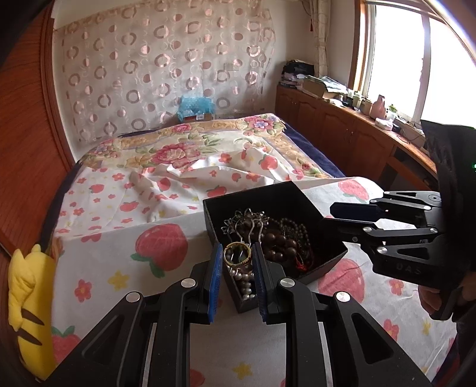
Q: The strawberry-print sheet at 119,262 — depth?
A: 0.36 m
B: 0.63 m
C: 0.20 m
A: C
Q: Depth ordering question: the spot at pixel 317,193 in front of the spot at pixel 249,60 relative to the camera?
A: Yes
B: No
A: A
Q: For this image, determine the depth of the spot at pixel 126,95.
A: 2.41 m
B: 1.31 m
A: B
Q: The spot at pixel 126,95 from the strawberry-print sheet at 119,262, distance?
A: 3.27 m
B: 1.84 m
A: B
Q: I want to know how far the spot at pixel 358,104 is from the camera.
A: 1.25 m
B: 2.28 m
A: A
